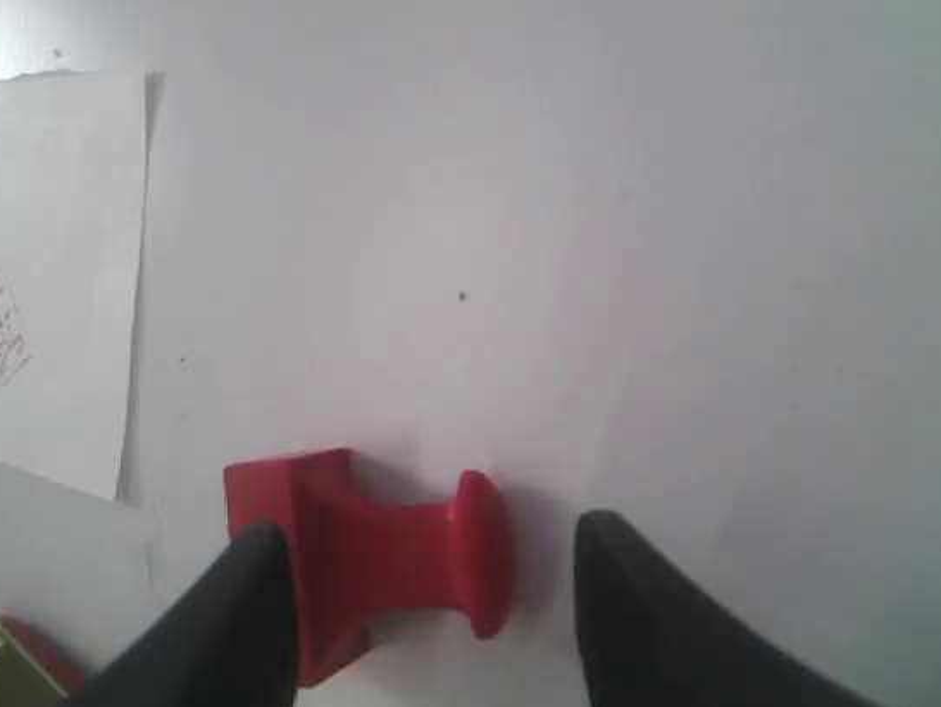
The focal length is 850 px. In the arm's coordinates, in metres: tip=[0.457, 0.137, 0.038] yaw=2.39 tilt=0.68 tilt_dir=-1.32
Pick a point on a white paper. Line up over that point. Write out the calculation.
White paper: pixel (4, 188)
Spot straight below the gripper: (476, 573)
Offset right in the picture ≈ -0.159 m
Offset up in the picture ≈ 0.080 m
Picture right, in the arm's axes = (cos(yaw), sin(yaw)) = (cos(2.39), sin(2.39)) = (-0.731, 0.683)
Picture up, in the arm's axes = (-sin(yaw), cos(yaw)) = (-0.683, -0.731)
Move = offset right · picture right + offset up · picture up = -0.159 · (-0.731, 0.683) + 0.080 · (-0.683, -0.731) = (0.062, -0.167) m
New position = tip + move = (0.457, 0.137) + (0.062, -0.167) = (0.519, -0.030) m
Distance to move = √(0.062² + (-0.167)²) = 0.178 m
Lined up to begin with (within 0.02 m)? 0.178 ≥ 0.02, so no
